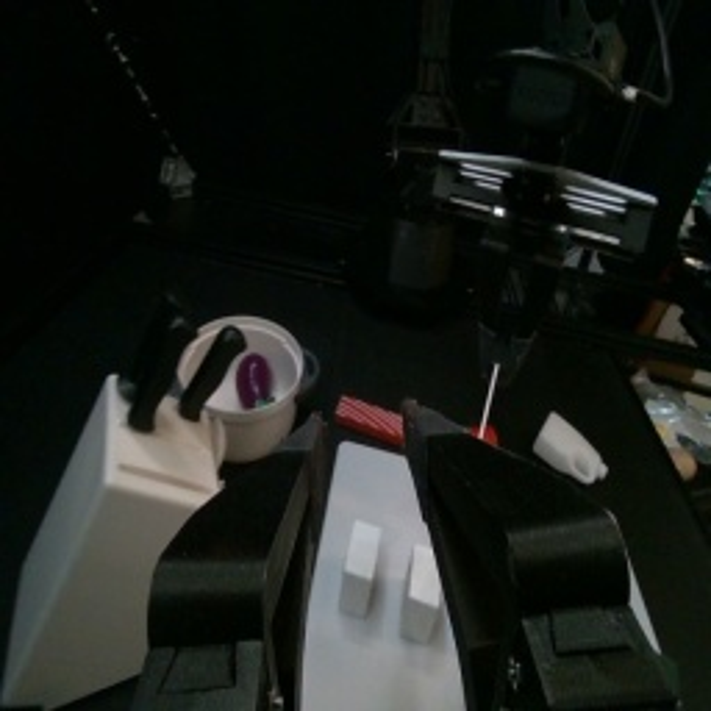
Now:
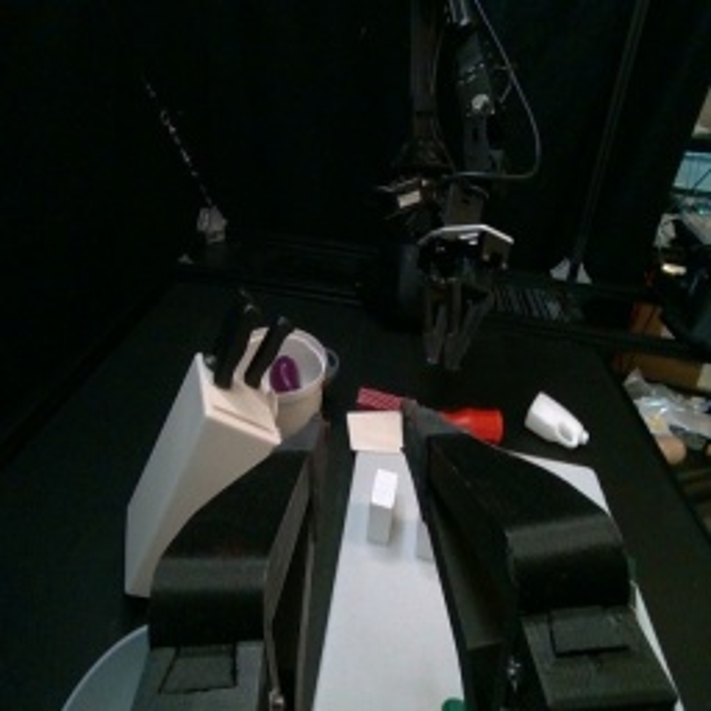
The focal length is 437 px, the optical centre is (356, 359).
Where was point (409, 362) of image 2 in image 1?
[399, 361]
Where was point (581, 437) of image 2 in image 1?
[599, 471]
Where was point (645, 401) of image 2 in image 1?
[653, 406]
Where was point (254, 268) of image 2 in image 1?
[223, 232]
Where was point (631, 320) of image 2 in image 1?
[644, 318]
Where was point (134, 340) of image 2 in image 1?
[70, 317]
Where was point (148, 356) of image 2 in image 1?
[84, 340]
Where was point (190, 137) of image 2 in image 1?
[150, 71]
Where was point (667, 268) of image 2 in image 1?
[691, 262]
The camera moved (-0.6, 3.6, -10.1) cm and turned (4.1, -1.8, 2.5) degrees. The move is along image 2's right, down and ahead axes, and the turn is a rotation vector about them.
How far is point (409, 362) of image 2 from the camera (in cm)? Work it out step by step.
Same point in image 1: (399, 361)
Lens distortion: small
Without the rotation = (399, 361) rotated by (-4.1, 1.8, -2.5) degrees = (414, 390)
Shift in y = 390 - 362 = 28 px
Pixels from centre = 390 - 359 = 31 px
Depth = (focal length * move down - pixels from centre * move ahead) / shift = (437 * 3.6 - 31 * (-10.1)) / 28 = (1573.2 - (-313.1)) / 28 = 1886.3 / 28 = 67.4 cm
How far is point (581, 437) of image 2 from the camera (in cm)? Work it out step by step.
Same point in image 1: (599, 471)
Lens distortion: small, but non-square pixels can throw off triangulation
Estimated depth: about 54.9 cm
